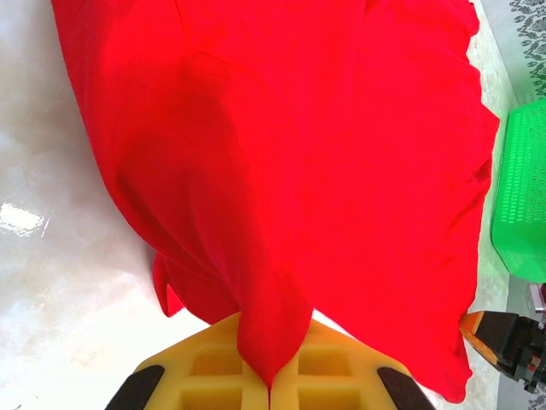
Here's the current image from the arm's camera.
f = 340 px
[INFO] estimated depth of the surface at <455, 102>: 40.0 centimeters
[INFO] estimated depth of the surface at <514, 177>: 59.6 centimeters
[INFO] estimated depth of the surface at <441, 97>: 38.4 centimeters
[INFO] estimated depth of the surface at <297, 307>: 7.5 centimeters
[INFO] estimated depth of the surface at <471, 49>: 52.0 centimeters
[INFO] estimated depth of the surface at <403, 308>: 35.1 centimeters
